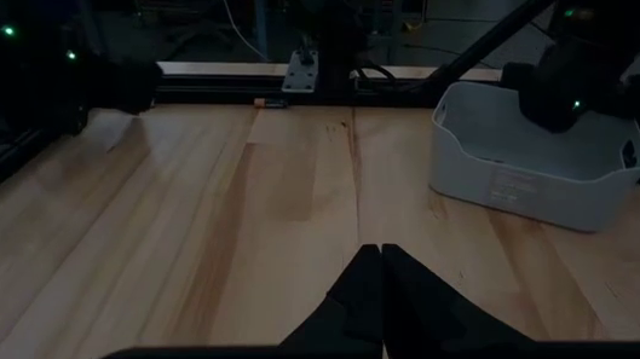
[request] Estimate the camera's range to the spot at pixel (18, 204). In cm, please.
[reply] The spot at pixel (18, 204) sits about 41.6 cm away.
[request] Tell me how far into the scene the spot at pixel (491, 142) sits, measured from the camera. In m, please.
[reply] The spot at pixel (491, 142) sits about 0.470 m away.
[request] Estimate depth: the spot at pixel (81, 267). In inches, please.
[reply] About 13.5 in.
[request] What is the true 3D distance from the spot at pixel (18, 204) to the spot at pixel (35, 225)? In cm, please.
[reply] Roughly 4.8 cm in a straight line.
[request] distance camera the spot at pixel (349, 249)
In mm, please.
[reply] Close to 355 mm.
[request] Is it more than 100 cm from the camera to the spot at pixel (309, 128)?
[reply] no
